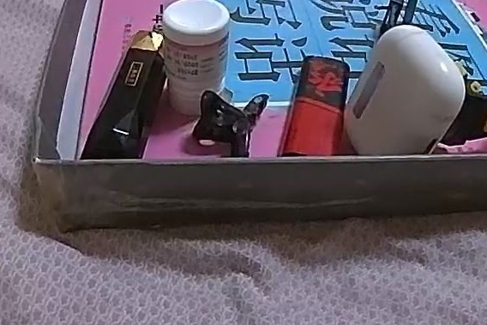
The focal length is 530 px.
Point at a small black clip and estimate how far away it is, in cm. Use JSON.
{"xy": [229, 120], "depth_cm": 20.8}
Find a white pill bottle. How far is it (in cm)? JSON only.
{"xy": [195, 52], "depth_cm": 19.8}
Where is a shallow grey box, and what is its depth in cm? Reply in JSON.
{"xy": [328, 193], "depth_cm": 19.2}
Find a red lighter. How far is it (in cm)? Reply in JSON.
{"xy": [315, 107], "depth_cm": 21.8}
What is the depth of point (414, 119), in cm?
18.0
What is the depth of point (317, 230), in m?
0.20
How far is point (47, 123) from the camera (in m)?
0.19
